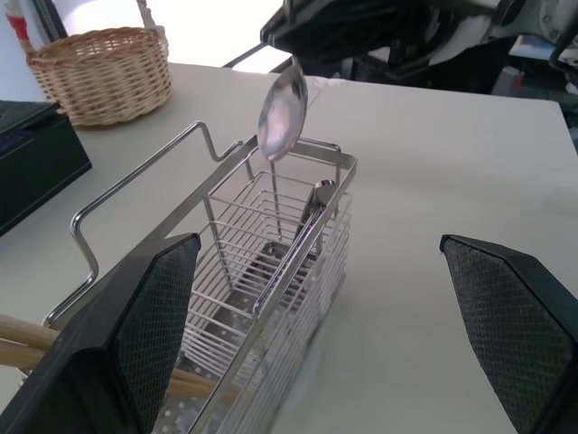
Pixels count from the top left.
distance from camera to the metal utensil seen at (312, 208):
0.204 m
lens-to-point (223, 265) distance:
0.291 m
